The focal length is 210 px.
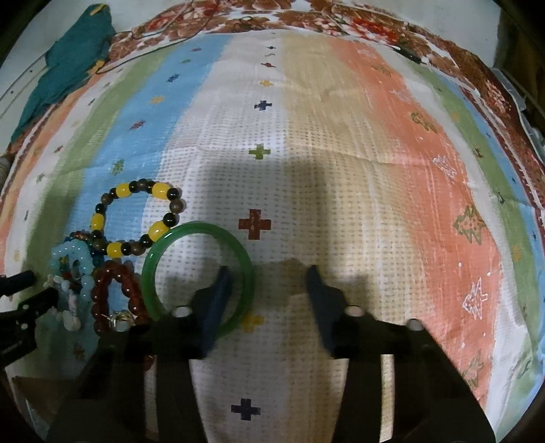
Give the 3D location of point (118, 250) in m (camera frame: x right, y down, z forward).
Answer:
(-0.110, 0.020, 0.119)

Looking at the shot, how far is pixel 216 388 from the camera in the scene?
0.088 metres

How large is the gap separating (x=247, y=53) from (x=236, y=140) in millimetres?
224

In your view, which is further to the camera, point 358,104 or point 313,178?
point 358,104

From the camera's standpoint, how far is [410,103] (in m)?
0.202

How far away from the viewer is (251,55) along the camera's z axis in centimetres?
24.8

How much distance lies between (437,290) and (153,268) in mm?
195

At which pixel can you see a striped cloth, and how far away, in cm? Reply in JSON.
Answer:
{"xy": [306, 143], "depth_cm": 15.6}

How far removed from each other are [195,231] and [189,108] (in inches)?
5.64

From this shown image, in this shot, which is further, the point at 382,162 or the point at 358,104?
the point at 358,104

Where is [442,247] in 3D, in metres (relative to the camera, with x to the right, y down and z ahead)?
(0.132, 0.020, 0.122)

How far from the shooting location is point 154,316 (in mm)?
103

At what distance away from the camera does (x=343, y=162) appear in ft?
0.487

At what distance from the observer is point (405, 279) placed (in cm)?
11.3

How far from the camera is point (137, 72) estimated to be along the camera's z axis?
0.257m

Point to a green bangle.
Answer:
[197, 272]

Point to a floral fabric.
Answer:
(272, 17)

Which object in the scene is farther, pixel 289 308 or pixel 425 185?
pixel 425 185

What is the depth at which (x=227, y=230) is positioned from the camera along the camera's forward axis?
0.128 metres

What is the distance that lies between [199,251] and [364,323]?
99 mm

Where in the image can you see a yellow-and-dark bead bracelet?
(136, 218)
